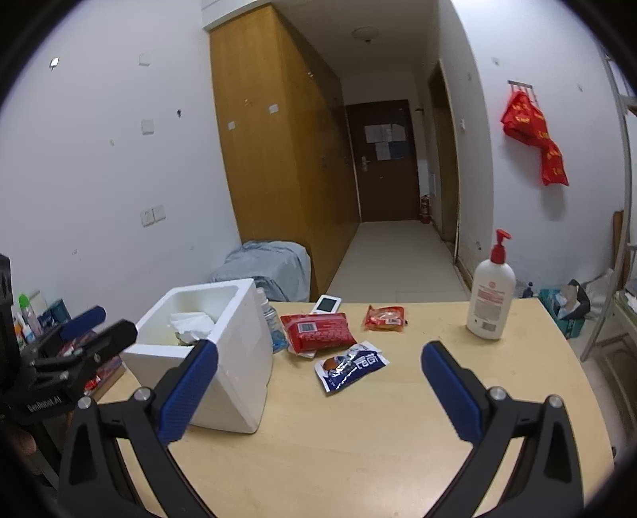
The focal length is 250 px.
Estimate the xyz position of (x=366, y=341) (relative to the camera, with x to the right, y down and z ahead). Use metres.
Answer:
(0.085, 0.127, 0.424)

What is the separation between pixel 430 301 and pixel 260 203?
4.899ft

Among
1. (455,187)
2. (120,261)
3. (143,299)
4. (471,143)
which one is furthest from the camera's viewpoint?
(455,187)

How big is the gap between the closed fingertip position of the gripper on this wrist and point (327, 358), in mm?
302

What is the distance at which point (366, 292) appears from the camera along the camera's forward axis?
2039mm

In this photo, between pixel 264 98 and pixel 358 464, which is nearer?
pixel 358 464

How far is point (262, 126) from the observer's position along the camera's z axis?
1453 millimetres

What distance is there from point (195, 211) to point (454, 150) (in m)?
2.62

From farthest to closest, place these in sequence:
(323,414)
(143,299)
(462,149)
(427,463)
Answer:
(462,149) > (143,299) > (323,414) > (427,463)

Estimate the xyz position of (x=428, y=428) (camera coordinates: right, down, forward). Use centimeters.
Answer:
(14.2, 20.4, 24.6)

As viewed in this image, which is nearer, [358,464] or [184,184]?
[358,464]

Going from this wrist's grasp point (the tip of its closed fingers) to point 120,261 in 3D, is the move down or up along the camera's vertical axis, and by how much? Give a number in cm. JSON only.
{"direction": "up", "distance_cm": 8.2}

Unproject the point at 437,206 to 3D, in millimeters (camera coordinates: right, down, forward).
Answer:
(1588, -875, 2933)

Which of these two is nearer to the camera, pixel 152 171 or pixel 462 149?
pixel 152 171

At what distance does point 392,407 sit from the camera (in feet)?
0.96

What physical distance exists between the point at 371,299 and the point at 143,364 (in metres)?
1.82

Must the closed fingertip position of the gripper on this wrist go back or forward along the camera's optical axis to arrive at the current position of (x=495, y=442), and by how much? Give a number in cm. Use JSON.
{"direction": "back", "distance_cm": 8.7}

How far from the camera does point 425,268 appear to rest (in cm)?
223.4

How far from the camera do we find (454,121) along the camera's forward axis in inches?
62.31

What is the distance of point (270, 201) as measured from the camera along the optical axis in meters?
1.69

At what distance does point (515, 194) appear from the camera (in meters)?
1.08

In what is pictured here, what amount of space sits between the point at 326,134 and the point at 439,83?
1401mm

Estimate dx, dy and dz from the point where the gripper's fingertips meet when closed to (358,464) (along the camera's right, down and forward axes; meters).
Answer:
(0.046, 0.195, 0.094)

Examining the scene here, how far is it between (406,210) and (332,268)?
221.3 centimetres

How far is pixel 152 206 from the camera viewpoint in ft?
3.55

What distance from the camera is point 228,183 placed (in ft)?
5.63

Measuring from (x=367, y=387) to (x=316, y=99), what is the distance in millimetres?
2438
